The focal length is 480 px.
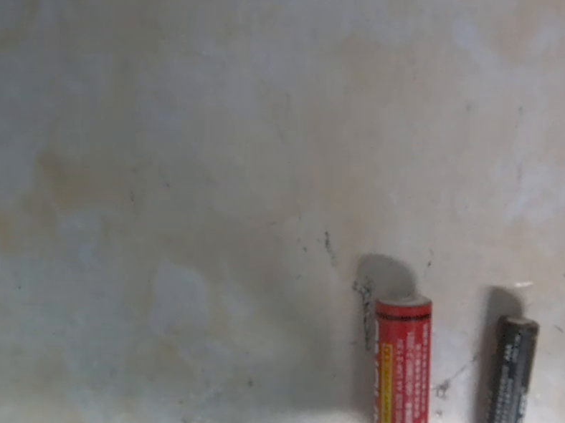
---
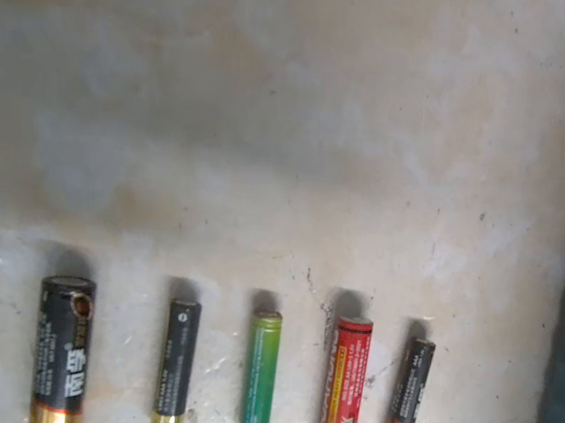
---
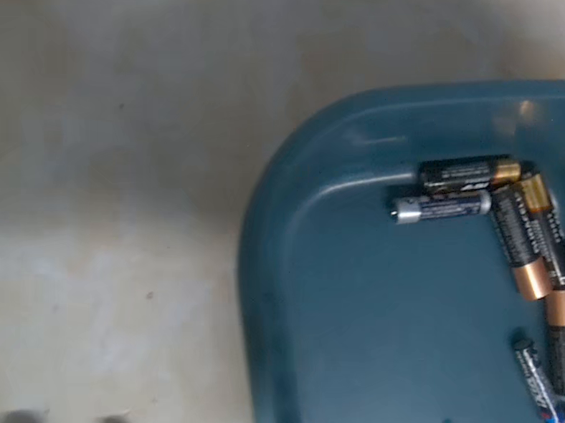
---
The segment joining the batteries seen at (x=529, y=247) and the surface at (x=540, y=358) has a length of 5 cm.
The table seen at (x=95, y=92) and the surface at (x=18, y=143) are 3 cm apart.
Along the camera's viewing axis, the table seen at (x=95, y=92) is 20 cm out.
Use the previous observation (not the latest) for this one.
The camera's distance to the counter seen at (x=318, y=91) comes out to 17 cm.
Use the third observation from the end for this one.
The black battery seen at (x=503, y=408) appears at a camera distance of 10 cm.
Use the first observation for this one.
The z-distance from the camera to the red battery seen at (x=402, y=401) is 10 cm.
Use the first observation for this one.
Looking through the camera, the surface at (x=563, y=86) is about 11 cm away.
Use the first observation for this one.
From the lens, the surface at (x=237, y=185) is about 12 cm away.
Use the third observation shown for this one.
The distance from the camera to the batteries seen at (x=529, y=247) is 19 cm.
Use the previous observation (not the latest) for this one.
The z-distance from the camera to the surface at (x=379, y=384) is 18 cm.
